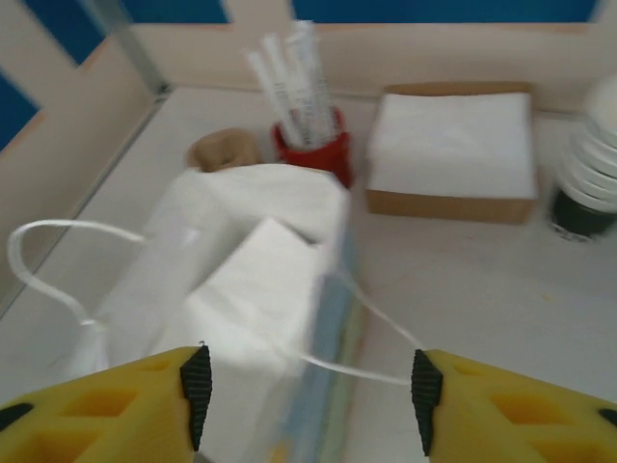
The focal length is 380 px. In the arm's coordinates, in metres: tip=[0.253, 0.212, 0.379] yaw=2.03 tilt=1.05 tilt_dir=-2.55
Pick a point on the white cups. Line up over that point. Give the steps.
White cups: pixel (597, 145)
Spot straight below the gripper: (386, 445)
Gap right in the picture: about 0.218 m
Gap up in the picture: about 0.226 m
Picture right, in the arm's axes = (cos(yaw), sin(yaw)) = (cos(2.03), sin(2.03)) = (-0.443, 0.896)
Picture up, in the arm's axes = (-sin(yaw), cos(yaw)) = (-0.896, -0.443)
Move = gap right * picture right + gap up * picture up = 0.218 * (-0.443, 0.896) + 0.226 * (-0.896, -0.443) = (-0.299, 0.095) m
Target = tip + move = (0.253, 0.212) + (-0.299, 0.095) = (-0.046, 0.307) m
Length of the move = sqrt((-0.299)^2 + 0.095^2) = 0.314 m
Already lined up (within 0.02 m)? 0.314 >= 0.02, so no
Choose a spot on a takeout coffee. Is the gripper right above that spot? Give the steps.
Takeout coffee: pixel (578, 213)
Spot straight below the gripper: (386, 445)
Gap right in the picture: about 0.228 m
Gap up in the picture: about 0.212 m
Picture right, in the arm's axes = (cos(yaw), sin(yaw)) = (cos(2.03), sin(2.03)) = (-0.443, 0.896)
Picture up, in the arm's axes = (-sin(yaw), cos(yaw)) = (-0.896, -0.443)
Move = gap right * picture right + gap up * picture up = 0.228 * (-0.443, 0.896) + 0.212 * (-0.896, -0.443) = (-0.291, 0.110) m
Target = tip + move = (0.253, 0.212) + (-0.291, 0.110) = (-0.038, 0.322) m
Length of the move = sqrt((-0.291)^2 + 0.110^2) = 0.311 m
Lined up (within 0.02 m)? 0.311 >= 0.02, so no
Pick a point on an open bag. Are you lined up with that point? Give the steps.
Open bag: pixel (242, 290)
Spot straight below the gripper: (386, 445)
Gap right in the picture: about -0.096 m
Gap up in the picture: about 0.102 m
Picture right, in the arm's axes = (cos(yaw), sin(yaw)) = (cos(2.03), sin(2.03)) = (-0.443, 0.896)
Picture up, in the arm's axes = (-sin(yaw), cos(yaw)) = (-0.896, -0.443)
Move = gap right * picture right + gap up * picture up = -0.096 * (-0.443, 0.896) + 0.102 * (-0.896, -0.443) = (-0.049, -0.131) m
Target = tip + move = (0.253, 0.212) + (-0.049, -0.131) = (0.204, 0.081) m
Length of the move = sqrt((-0.049)^2 + (-0.131)^2) = 0.140 m
Lined up (within 0.02 m)? 0.140 >= 0.02, so no
